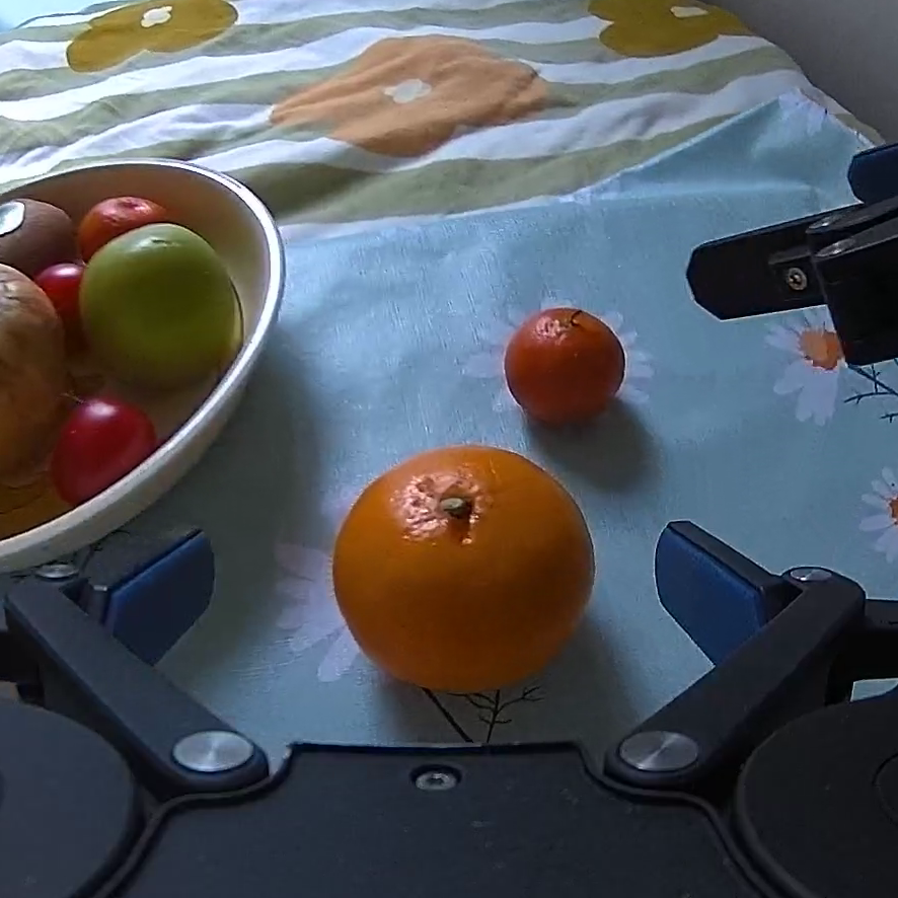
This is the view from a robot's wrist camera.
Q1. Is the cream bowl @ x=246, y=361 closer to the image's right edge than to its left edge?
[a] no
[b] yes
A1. a

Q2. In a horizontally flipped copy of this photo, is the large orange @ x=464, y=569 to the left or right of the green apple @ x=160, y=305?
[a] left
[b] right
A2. a

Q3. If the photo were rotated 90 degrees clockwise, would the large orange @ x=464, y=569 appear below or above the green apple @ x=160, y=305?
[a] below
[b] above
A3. a

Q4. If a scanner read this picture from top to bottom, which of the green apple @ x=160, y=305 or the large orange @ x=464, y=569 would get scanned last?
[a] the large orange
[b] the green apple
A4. a

